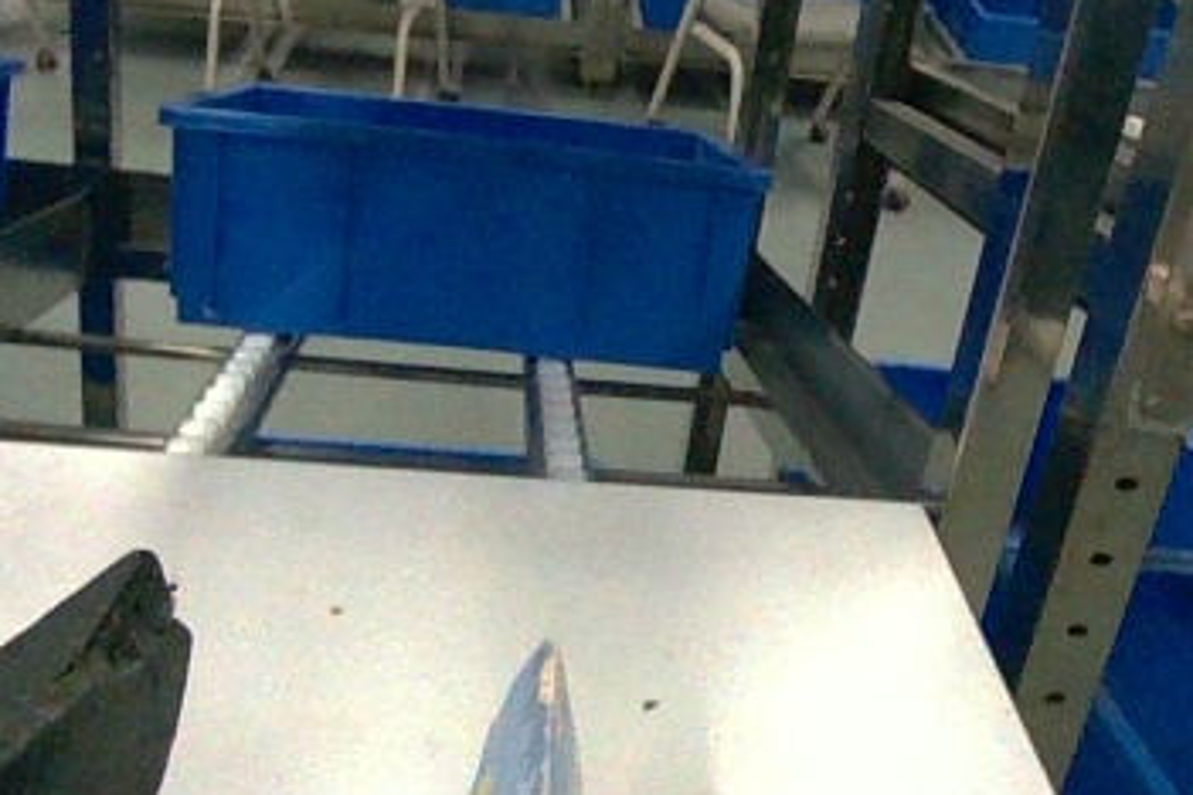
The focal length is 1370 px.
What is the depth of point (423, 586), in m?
0.58
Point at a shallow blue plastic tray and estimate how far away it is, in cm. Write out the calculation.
Position in the image: (419, 222)
Edges: (176, 199), (747, 258)
Size in the image = sqrt((747 - 176)**2 + (258 - 199)**2) = 574 px
Real size ~ 44.2 cm
Distance = focal length * real size / size in the image = 1370 * 44.2 / 574 = 105.5 cm
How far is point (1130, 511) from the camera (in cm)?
72.7
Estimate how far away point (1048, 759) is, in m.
0.80
